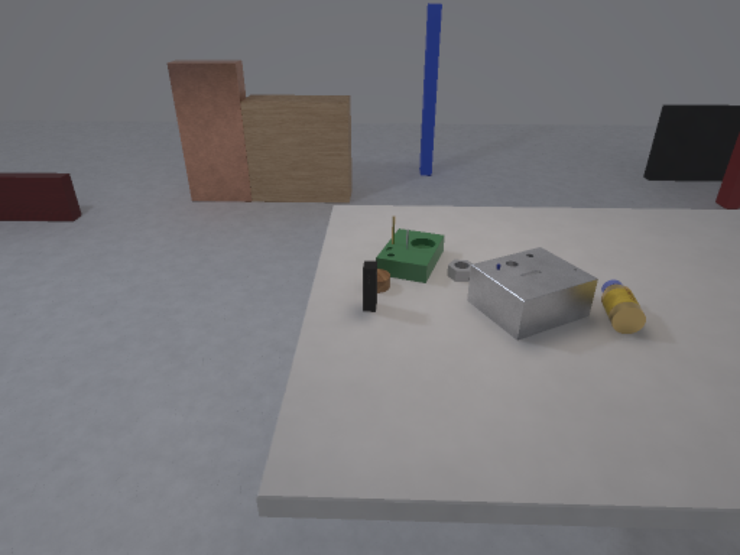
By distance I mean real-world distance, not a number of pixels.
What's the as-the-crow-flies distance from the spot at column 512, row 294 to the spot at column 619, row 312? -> 14.8 centimeters
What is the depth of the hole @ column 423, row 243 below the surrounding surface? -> 1.3 centimeters
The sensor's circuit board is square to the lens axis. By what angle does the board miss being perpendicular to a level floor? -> 29°
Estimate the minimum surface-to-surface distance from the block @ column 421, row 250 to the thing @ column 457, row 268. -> 2.6 centimeters
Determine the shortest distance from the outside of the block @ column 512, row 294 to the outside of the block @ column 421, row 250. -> 7.7 centimeters
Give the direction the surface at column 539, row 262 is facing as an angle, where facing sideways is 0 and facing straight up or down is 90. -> 89°
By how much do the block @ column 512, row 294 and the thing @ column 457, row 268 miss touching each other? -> 4.5 centimeters
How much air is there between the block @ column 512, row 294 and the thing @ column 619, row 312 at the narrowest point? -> 1.7 centimeters
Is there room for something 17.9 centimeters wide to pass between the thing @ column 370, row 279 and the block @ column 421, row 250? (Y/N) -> N
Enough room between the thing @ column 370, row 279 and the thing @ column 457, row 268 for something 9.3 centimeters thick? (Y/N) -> Y
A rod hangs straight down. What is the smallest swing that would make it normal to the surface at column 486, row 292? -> 90°
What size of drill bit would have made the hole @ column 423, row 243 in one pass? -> 4.2 centimeters
